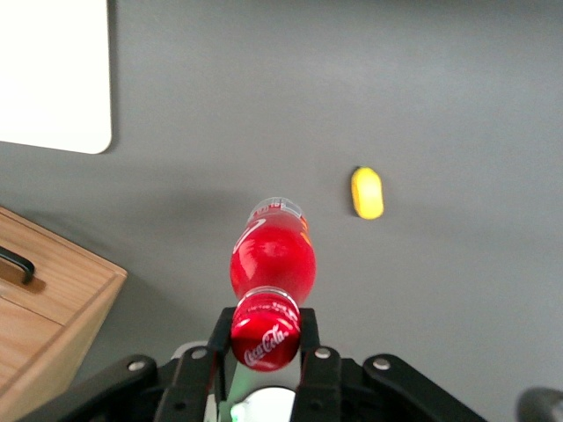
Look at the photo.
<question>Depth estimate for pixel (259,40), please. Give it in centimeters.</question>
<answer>49.0 centimeters.</answer>
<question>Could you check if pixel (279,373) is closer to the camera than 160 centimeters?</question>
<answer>Yes.</answer>
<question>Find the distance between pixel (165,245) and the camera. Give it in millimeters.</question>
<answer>603 millimeters.</answer>
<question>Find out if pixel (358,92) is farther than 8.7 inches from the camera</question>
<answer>Yes.</answer>
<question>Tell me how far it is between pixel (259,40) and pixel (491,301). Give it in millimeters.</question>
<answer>630 millimeters.</answer>
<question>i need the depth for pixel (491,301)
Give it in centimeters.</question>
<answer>65.1 centimeters.</answer>
